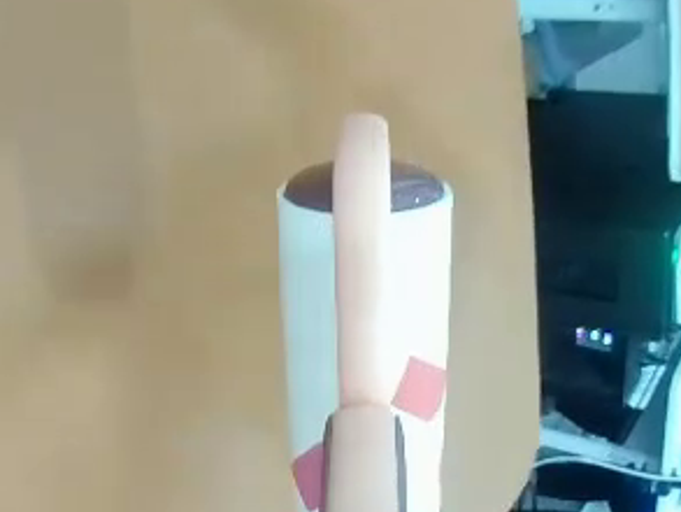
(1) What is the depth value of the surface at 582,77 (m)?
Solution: Approx. 2.218 m
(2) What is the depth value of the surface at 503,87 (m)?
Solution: Approx. 0.588 m
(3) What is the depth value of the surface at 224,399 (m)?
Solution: Approx. 0.376 m
